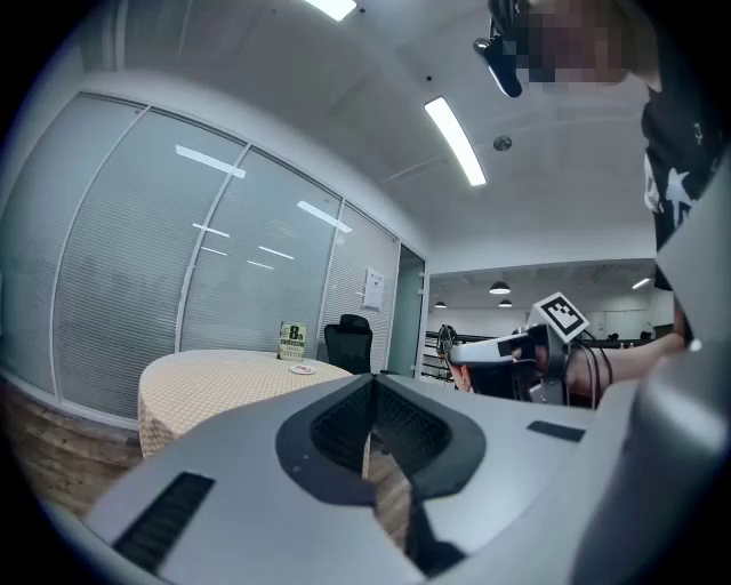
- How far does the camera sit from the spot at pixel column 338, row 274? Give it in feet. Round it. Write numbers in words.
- Six feet
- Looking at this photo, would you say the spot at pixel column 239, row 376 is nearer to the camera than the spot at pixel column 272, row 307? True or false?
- True
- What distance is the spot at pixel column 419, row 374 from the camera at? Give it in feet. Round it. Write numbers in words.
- Nine feet
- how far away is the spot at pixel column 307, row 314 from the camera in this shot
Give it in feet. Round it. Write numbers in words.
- Five feet
